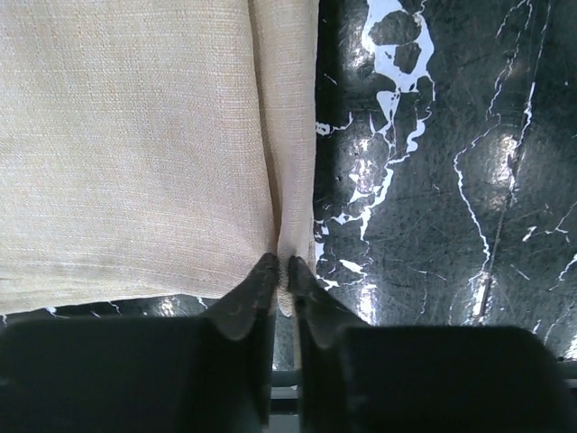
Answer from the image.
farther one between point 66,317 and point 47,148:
point 66,317
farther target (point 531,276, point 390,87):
point 531,276
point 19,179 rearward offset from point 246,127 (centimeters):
2.1
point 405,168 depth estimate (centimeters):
15.0
